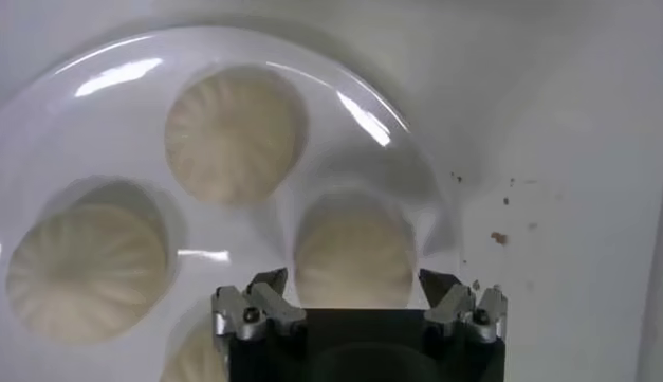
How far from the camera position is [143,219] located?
8.86 inches

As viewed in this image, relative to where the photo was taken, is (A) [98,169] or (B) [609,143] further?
(B) [609,143]

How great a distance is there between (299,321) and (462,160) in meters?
0.183

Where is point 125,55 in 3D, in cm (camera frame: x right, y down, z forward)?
(-12.4, -8.1, 21.0)

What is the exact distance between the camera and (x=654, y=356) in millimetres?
285

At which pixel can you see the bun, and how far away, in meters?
[352, 251], 0.229 meters

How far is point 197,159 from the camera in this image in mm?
218

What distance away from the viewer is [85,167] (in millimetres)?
219

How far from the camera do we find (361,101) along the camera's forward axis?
9.24 inches

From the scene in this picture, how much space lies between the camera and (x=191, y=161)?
0.715 ft

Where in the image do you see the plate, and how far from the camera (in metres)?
(388, 116), 0.238 metres

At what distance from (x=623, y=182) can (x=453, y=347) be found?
0.847ft

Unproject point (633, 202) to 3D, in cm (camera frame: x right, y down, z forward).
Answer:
(25.9, 1.0, 28.8)

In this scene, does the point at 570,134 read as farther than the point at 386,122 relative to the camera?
Yes

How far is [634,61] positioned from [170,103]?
369mm

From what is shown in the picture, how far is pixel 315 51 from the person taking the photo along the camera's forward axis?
247mm

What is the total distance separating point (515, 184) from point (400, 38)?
0.145m

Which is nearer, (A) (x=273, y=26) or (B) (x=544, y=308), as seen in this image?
(A) (x=273, y=26)

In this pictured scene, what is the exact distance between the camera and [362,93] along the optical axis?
23.3 centimetres
